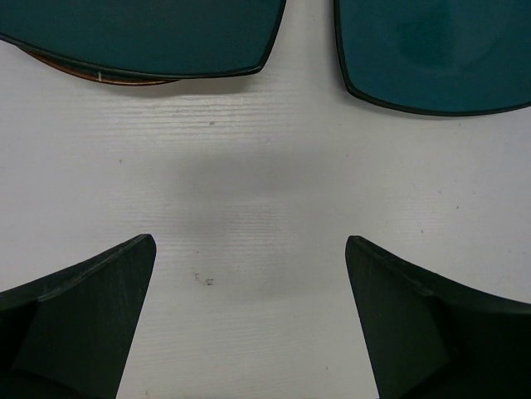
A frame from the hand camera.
between the orange-brown plate located at column 99, row 76 and the dark teal squarish plate located at column 440, row 51, the one farther from the fingertips is the dark teal squarish plate.
The glossy blue-teal round plate located at column 149, row 33 is, relative to the gripper in this image, on the left.
